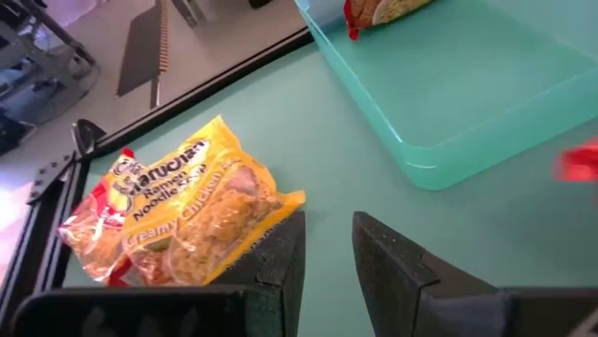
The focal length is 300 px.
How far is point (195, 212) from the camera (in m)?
0.23
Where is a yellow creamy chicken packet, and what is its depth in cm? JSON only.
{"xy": [182, 211], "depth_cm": 23.3}
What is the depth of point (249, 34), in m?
2.25
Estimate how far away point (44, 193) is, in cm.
38.3
